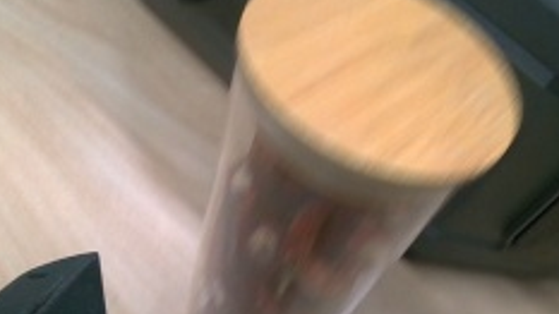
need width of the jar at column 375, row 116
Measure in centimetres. Somewhere near 6.6 centimetres.
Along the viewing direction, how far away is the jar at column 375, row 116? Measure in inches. Looks like 4.8 inches.
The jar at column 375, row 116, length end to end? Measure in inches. Roughly 4.5 inches at its longest.
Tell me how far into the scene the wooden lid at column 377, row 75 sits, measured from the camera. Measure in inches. Close to 5.1 inches.
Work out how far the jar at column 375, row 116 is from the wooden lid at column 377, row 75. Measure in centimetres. About 1.4 centimetres, straight-line.
